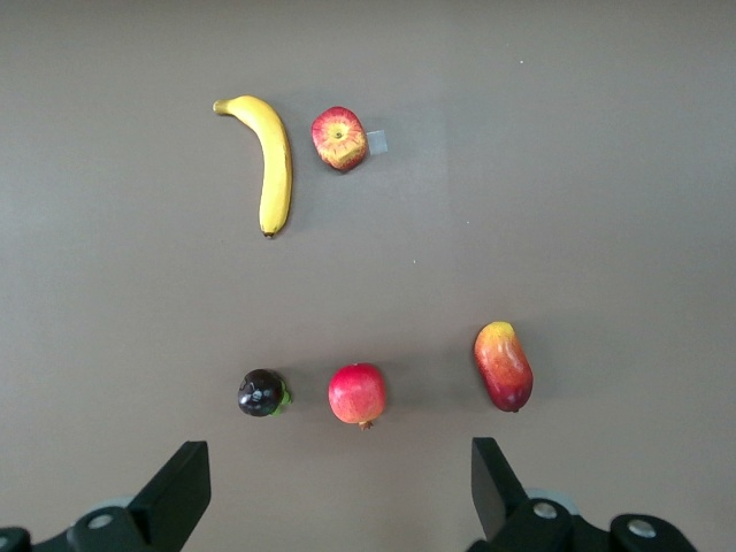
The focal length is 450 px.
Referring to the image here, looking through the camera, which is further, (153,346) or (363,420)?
(153,346)

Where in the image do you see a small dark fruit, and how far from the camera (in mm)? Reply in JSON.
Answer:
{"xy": [262, 392], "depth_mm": 580}

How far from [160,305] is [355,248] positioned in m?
0.288

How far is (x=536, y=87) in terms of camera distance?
0.583 meters

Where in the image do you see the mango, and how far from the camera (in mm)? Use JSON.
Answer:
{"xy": [503, 367], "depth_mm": 570}

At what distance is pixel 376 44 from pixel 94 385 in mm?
621

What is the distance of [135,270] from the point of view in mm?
623

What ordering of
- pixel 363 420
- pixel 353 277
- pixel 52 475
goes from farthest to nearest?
pixel 52 475
pixel 353 277
pixel 363 420

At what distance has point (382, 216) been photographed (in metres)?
0.606

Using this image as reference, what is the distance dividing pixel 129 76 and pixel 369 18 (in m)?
0.331

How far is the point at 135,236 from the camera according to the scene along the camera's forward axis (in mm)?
618

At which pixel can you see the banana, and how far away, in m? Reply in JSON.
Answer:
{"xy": [271, 161], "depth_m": 0.572}

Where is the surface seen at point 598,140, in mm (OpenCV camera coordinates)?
(301, -186, 587)

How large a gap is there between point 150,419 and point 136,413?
0.86 inches

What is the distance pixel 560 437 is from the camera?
2.070ft

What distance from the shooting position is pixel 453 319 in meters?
0.617

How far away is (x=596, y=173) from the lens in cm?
59.1

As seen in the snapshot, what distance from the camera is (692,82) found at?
57.6 cm

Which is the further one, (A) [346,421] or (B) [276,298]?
(B) [276,298]

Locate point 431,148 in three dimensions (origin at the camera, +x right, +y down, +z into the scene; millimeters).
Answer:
(80, -176, 595)

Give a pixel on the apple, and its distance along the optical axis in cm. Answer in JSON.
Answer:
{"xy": [339, 138], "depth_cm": 53.6}
